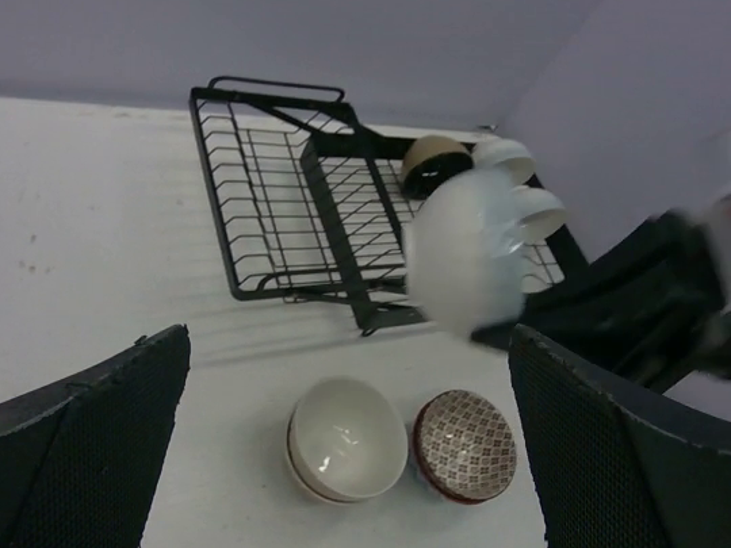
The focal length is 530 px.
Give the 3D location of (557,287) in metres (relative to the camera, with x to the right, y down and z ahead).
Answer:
(0.112, 0.008, 0.306)

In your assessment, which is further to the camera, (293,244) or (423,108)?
(423,108)

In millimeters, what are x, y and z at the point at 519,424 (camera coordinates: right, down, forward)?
(202, 197, 687)

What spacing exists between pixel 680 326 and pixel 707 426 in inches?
7.98

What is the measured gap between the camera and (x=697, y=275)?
0.837 ft

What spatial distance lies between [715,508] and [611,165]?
936 millimetres

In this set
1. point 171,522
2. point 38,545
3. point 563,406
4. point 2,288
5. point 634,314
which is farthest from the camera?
point 2,288

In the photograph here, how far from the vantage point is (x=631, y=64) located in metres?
0.850

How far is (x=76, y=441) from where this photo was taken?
0.308 feet

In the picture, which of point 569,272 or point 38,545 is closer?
point 38,545

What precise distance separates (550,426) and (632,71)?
0.911 m

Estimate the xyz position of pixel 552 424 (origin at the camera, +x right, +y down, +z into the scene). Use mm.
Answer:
(40, 32, 112)

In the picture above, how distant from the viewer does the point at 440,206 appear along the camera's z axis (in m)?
0.317

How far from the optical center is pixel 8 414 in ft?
0.286

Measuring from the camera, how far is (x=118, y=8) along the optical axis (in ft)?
1.996

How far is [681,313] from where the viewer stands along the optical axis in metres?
0.247

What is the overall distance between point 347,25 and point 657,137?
513 millimetres

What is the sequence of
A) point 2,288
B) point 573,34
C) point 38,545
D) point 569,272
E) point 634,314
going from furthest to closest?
point 573,34 > point 569,272 > point 2,288 > point 634,314 > point 38,545

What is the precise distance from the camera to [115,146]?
0.656 meters

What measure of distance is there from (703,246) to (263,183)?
0.561 meters

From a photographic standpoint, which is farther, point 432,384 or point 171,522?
point 432,384

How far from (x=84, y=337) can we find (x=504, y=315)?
422 millimetres

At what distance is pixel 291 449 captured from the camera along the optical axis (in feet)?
1.563
